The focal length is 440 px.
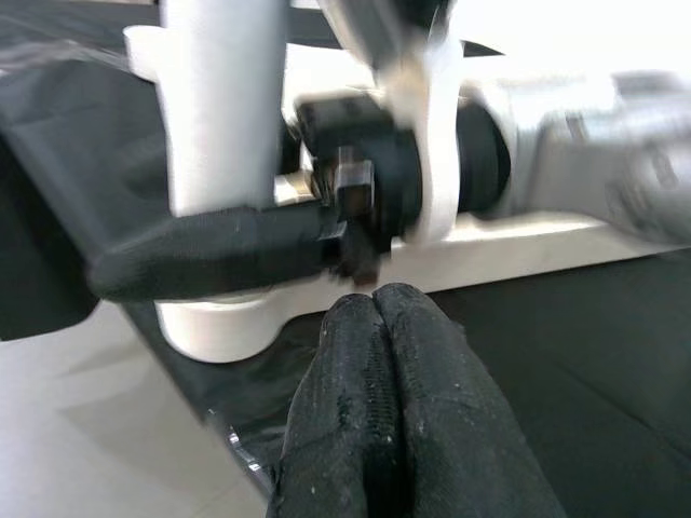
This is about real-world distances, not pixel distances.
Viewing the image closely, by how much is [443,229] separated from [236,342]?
0.366ft

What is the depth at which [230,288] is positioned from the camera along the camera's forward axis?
13.9 cm

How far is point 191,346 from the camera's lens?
203 millimetres

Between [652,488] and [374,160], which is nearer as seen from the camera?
[374,160]

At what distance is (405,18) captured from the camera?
0.390ft

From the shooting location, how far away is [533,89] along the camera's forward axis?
0.150 m

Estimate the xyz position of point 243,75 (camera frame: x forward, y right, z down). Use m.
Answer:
(0.131, -0.033, -0.056)

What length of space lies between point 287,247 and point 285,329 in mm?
100

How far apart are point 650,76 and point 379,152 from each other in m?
0.097

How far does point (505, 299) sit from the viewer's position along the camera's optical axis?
0.900ft

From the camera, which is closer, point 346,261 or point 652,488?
point 346,261

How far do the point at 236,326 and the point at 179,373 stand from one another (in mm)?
41

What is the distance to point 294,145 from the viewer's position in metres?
0.163

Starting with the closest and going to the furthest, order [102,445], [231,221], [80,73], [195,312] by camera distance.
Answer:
1. [231,221]
2. [195,312]
3. [80,73]
4. [102,445]

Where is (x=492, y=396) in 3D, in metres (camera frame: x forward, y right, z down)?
(0.063, 0.020, 0.020)

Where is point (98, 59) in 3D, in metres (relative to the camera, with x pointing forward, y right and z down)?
(0.420, -0.249, -0.195)

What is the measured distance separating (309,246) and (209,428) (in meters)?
0.109

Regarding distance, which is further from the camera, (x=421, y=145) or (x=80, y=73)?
(x=80, y=73)

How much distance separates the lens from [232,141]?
13.8cm

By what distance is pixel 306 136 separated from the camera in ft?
0.481

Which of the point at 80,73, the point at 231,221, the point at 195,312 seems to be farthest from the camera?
the point at 80,73

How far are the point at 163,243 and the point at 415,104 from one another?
3.40 inches

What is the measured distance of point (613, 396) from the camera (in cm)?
23.1
